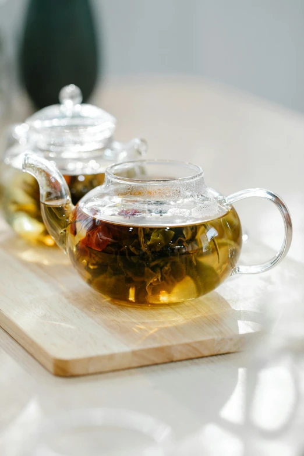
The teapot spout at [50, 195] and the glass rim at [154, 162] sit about 8.0 centimeters from each other.
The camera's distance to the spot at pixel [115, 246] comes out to 62.7 centimeters.
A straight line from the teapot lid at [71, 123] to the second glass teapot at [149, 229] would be 18.4 centimeters long.
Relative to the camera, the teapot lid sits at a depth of 77.3 centimeters.
